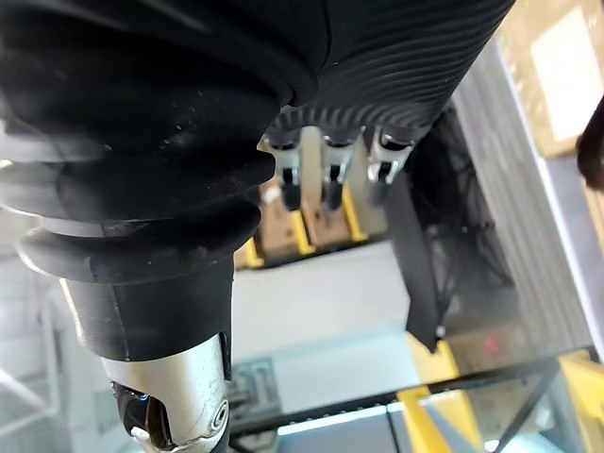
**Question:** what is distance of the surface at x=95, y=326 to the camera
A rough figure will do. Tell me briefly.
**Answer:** Estimated at 65 millimeters.

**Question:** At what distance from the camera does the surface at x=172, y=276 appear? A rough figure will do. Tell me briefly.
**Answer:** Somewhere near 62 millimeters.

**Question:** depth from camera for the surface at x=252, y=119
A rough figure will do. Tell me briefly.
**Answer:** I'd estimate 52 millimeters.

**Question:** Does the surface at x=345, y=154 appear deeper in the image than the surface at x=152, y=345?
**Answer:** Yes

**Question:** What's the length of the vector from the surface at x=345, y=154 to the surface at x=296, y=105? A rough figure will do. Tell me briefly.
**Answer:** My estimate is 75 millimeters.

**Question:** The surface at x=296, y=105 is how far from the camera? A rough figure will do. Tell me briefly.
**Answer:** It's about 63 millimeters away.

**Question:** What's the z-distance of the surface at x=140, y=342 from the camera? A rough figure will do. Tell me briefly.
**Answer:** The surface at x=140, y=342 sits about 68 millimeters away.

